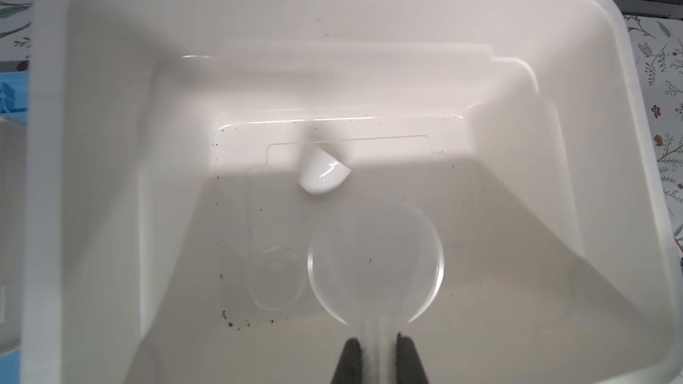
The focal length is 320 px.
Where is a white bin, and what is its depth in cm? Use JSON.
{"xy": [463, 82], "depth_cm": 29.9}
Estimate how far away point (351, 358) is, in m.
0.083
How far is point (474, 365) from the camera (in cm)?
19.9
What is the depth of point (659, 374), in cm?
18.1
